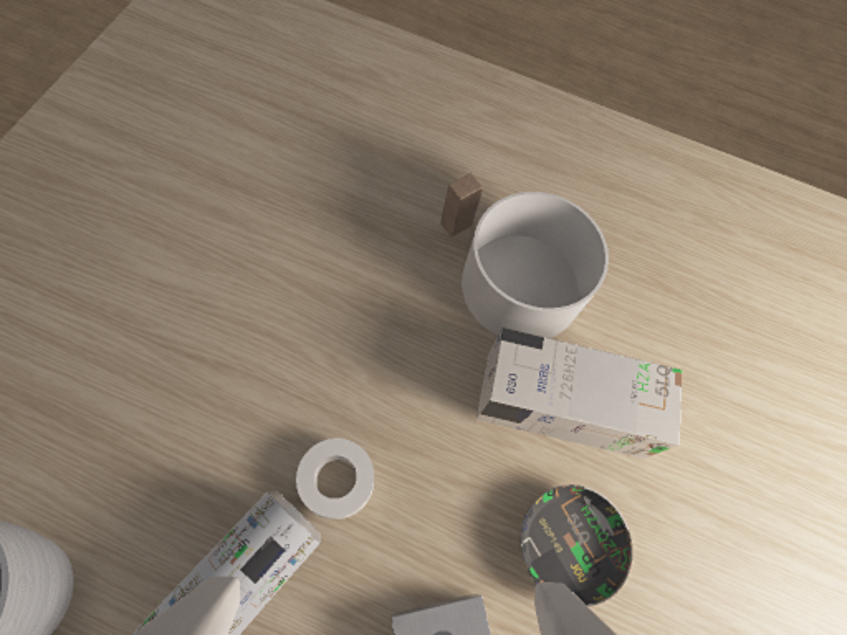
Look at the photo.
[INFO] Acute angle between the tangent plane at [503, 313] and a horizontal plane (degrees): 90
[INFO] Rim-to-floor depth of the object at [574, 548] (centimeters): 1.7
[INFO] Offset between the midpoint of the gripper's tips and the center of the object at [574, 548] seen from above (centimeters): 15.0
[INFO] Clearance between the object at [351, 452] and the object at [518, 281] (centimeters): 15.3
